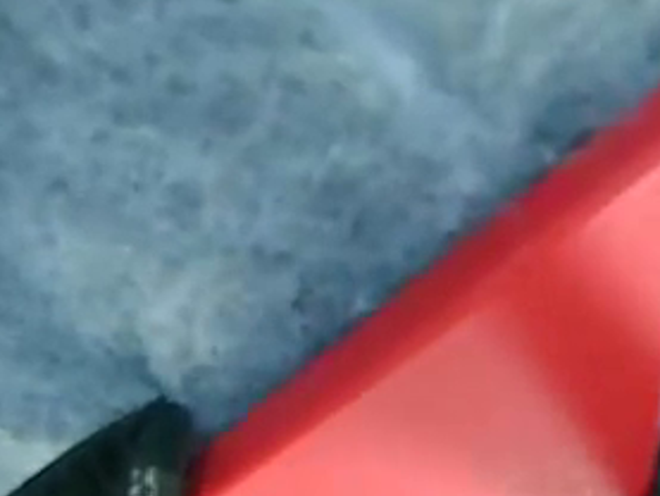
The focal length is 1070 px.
* **depth to the red triangle at pixel x=484, y=432:** 4 inches
* **range to the spot at x=377, y=158:** 4 inches
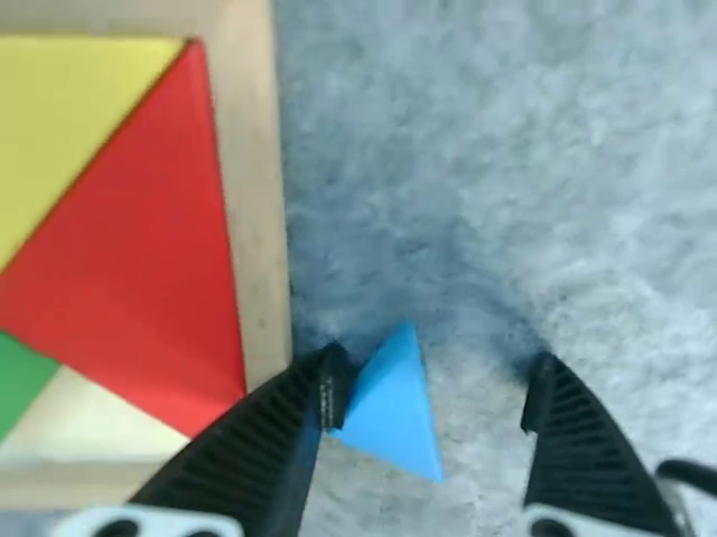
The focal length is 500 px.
* **depth to the spot at x=188, y=354:** 4 inches
* **range to the small light blue triangle at pixel x=387, y=407:** 4 inches
